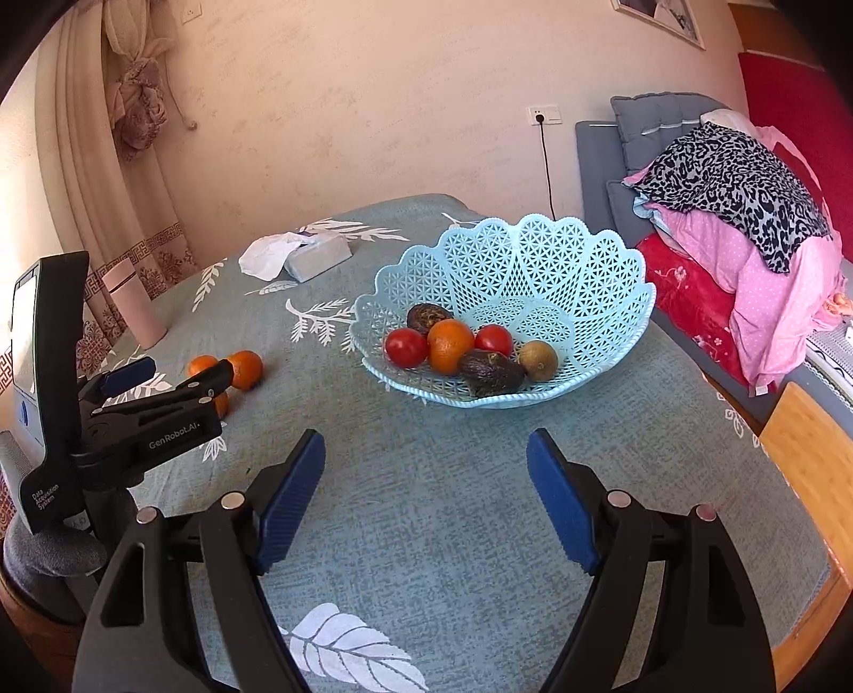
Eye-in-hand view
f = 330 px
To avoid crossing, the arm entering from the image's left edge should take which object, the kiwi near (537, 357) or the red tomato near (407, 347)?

The red tomato.

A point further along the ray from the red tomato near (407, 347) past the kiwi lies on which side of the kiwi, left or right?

Right.

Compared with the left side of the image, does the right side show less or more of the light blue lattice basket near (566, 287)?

More.

